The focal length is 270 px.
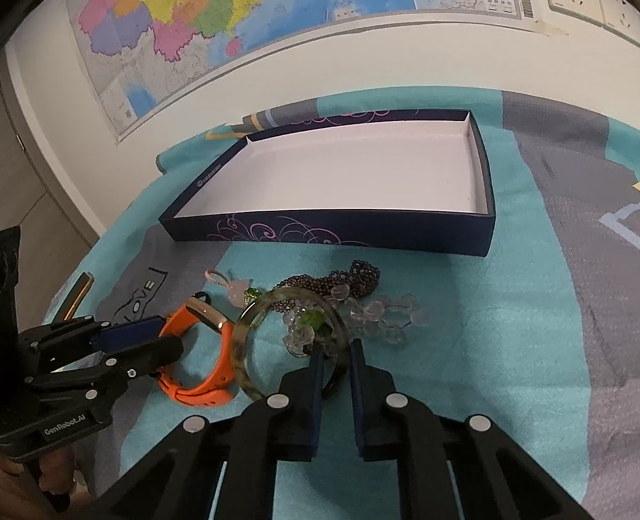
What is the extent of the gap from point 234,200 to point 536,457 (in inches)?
12.48

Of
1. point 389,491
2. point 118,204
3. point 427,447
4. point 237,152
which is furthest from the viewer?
point 118,204

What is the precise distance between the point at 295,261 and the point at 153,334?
115 millimetres

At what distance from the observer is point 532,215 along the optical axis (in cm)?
14.9

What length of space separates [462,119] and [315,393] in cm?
29.2

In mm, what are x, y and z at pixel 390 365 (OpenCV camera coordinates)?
(33, 49, 116)

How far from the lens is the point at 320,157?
0.287 meters

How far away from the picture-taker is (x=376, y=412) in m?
0.072

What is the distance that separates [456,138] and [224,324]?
0.918 feet

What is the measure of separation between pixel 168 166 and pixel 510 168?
2.117 feet

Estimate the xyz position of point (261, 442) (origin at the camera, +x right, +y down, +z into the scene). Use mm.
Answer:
(-16, 46, 57)

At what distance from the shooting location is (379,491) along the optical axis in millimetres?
78

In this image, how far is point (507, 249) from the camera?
5.44 inches

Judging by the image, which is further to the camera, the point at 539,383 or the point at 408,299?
the point at 408,299

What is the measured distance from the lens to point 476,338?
0.361 ft

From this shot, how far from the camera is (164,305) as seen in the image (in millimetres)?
202

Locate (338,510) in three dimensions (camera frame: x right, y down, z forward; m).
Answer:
(0.006, 0.102, 0.075)

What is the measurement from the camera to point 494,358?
10.0cm

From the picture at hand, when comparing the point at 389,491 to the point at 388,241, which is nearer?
the point at 389,491

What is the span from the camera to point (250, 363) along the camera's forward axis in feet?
0.459

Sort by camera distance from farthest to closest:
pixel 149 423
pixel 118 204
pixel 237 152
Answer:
pixel 118 204
pixel 237 152
pixel 149 423

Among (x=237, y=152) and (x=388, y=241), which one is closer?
(x=388, y=241)

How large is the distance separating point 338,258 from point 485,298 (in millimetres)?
94
